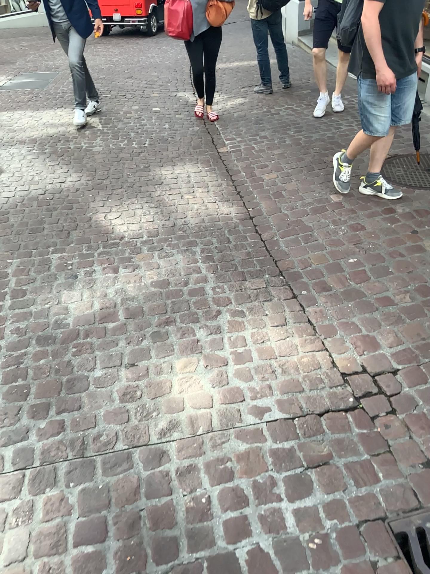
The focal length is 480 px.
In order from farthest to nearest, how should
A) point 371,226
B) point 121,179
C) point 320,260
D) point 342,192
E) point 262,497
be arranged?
point 121,179, point 342,192, point 371,226, point 320,260, point 262,497

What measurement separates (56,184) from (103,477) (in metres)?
2.64

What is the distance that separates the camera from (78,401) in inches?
72.7

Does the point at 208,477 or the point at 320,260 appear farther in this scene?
the point at 320,260

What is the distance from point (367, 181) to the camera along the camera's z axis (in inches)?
129

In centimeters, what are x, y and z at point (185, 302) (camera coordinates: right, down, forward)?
(-14, 11, 236)

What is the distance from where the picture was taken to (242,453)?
164 centimetres

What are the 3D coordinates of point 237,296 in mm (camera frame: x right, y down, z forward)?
(118, 76, 2404)

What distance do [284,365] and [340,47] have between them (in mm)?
1920

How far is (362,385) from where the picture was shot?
6.15 ft

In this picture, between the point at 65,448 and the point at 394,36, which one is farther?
the point at 394,36

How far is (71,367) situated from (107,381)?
0.18 metres

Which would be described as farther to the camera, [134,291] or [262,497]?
[134,291]

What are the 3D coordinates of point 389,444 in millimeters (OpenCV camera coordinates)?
(610, 566, 1654)

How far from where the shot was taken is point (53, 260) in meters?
2.73

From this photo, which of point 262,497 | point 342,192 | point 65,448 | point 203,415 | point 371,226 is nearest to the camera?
point 262,497

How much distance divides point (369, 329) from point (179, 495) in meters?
1.12

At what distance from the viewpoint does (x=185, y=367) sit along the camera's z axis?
1.99m

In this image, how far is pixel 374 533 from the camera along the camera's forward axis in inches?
55.8

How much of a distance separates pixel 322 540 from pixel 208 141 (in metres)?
3.69

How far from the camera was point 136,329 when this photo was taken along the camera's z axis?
220cm

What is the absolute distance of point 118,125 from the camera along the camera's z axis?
4973 millimetres

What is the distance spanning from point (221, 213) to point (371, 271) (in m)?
1.12
